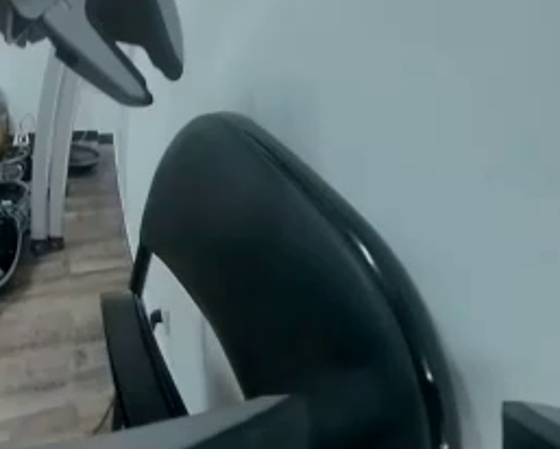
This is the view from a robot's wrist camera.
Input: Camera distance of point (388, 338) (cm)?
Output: That's 12.2 centimeters.
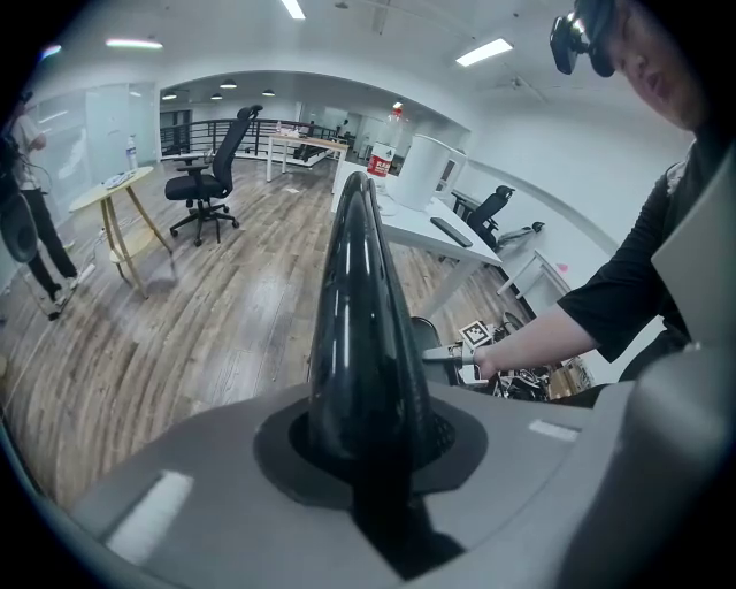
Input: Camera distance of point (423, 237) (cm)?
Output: That's 43.8 centimeters.
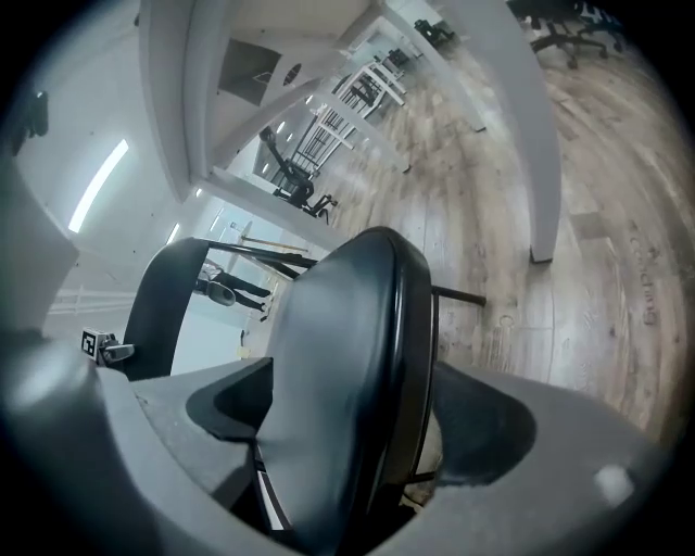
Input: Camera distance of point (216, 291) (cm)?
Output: That's 186.4 centimeters.
